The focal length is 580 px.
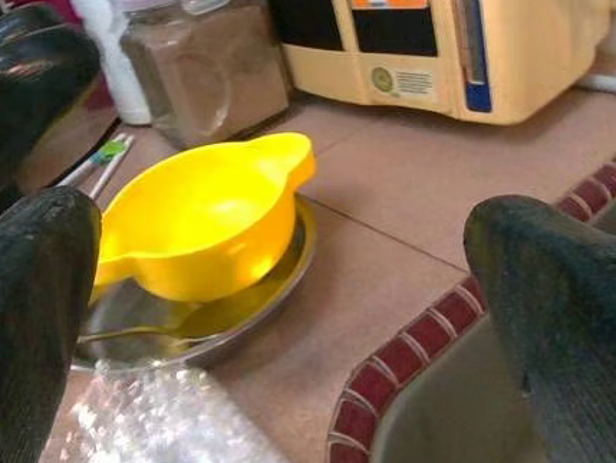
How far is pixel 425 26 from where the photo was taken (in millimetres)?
356

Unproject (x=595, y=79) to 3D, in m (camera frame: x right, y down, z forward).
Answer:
(0.196, -0.104, 0.402)

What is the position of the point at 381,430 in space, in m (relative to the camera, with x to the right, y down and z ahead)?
(0.030, 0.084, 0.252)

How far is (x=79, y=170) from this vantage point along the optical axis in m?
0.52

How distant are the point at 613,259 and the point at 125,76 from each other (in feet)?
1.83

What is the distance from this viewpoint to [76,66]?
13.4 centimetres

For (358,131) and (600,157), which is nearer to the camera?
(600,157)

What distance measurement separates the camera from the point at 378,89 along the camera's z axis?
0.42 meters

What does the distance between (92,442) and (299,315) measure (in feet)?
0.39

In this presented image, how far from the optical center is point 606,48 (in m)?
0.44

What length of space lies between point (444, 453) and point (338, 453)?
7.8 cm

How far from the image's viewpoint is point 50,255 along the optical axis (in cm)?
7.6

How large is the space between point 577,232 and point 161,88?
426mm

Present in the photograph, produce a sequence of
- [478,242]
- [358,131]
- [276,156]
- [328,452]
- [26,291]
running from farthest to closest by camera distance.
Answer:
[358,131] > [276,156] > [328,452] > [478,242] > [26,291]

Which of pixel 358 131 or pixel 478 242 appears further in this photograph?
pixel 358 131

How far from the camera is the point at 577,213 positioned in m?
0.32

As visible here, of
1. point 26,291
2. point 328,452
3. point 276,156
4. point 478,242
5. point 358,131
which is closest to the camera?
point 26,291

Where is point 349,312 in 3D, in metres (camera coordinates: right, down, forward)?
(0.020, 0.040, 0.295)

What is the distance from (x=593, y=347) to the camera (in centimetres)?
7.1

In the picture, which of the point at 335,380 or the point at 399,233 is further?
the point at 399,233

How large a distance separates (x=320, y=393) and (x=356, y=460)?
0.03 metres

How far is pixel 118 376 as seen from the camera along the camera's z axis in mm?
229

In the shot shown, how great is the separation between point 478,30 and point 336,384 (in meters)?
0.22
